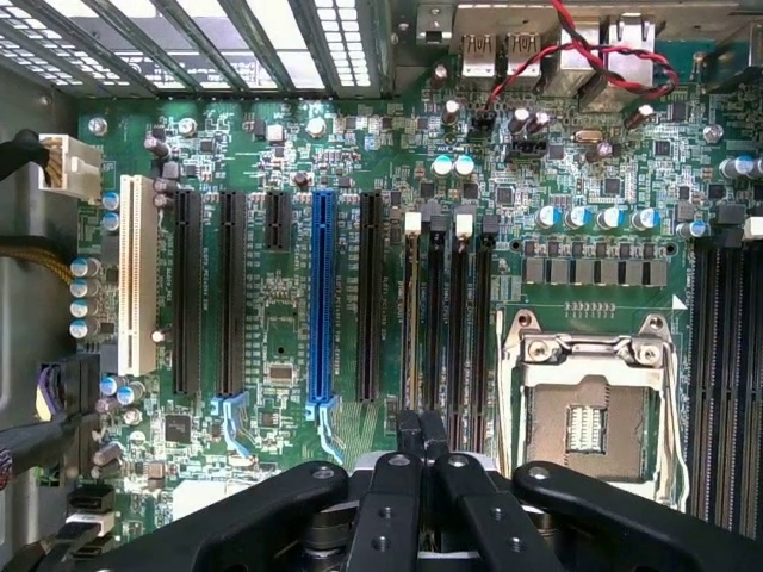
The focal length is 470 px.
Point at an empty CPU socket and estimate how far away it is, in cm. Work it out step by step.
Position in the image: (588, 411)
Edge pixels: (523, 393), (661, 400)
Size in the image = √((661 − 523)² + (400 − 393)²) = 138 px
Real size ≈ 6.0 cm
Depth = focal length × real size / size in the image = 470 × 6.0 / 138 = 20.4 cm
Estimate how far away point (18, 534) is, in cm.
20.0
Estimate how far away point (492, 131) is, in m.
0.20
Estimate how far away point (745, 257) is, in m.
0.20
